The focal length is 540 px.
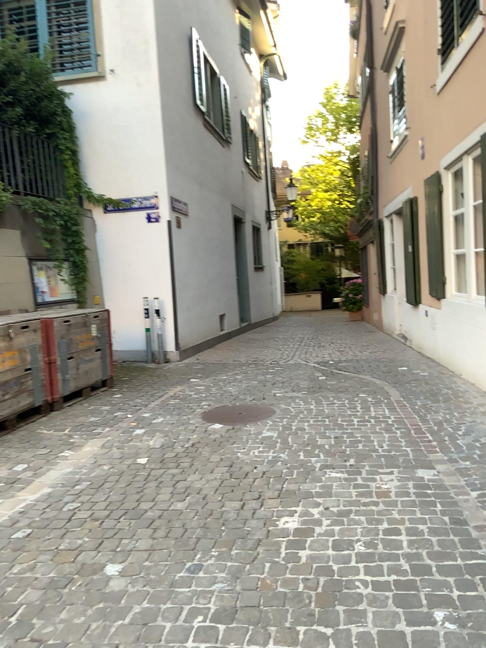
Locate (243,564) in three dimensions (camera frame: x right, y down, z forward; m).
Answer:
(0.00, 1.05, 2.28)

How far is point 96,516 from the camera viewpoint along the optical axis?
114 inches

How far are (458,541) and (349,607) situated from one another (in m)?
0.67

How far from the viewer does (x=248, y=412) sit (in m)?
4.80

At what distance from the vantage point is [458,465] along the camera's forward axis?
3.14 metres

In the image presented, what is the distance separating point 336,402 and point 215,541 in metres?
2.65

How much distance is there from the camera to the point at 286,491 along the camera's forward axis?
301 cm

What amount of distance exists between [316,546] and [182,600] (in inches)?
24.8

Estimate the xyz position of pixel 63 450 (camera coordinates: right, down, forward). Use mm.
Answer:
(-1363, 1020, 4109)

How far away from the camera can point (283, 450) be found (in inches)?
146

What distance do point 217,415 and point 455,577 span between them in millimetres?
2900

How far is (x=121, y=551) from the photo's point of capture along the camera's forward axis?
2.49 m

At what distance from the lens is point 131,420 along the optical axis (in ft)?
15.9

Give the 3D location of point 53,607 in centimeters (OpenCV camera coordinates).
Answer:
(-74, 115, 212)

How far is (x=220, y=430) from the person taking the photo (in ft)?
14.3

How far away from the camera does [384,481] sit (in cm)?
300
